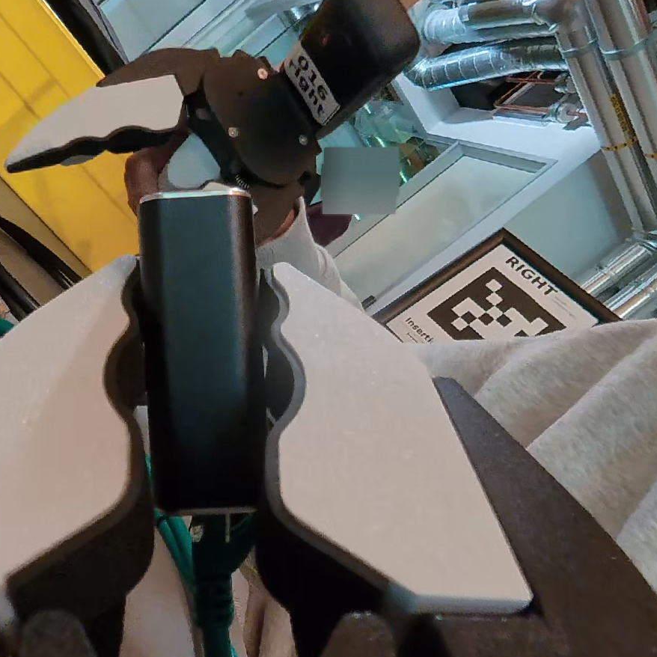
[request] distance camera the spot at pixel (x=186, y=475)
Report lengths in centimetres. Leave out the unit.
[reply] 10.7
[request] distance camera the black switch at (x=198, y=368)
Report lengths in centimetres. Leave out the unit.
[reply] 10.7
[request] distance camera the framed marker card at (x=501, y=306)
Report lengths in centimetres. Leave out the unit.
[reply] 106.4
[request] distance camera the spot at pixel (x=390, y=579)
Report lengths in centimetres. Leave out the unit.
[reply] 6.8
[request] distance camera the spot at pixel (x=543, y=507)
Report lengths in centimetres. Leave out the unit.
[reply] 7.9
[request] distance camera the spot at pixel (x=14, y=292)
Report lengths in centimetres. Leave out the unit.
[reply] 24.8
